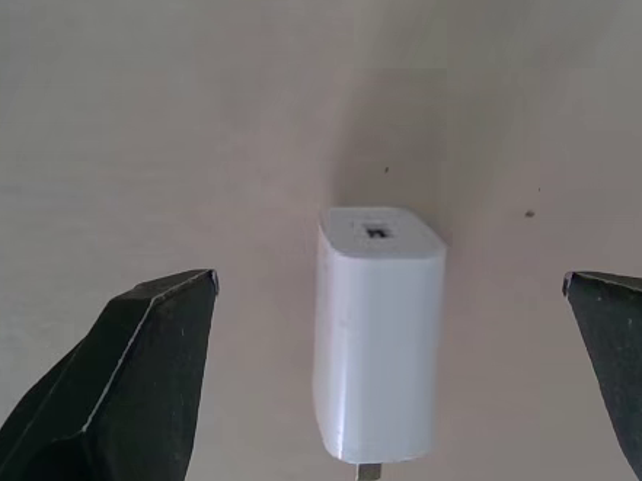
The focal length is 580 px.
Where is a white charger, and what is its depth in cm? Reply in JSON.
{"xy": [379, 326], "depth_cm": 11.6}
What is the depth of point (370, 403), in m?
0.120
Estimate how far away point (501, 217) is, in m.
0.151
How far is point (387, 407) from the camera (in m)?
0.120
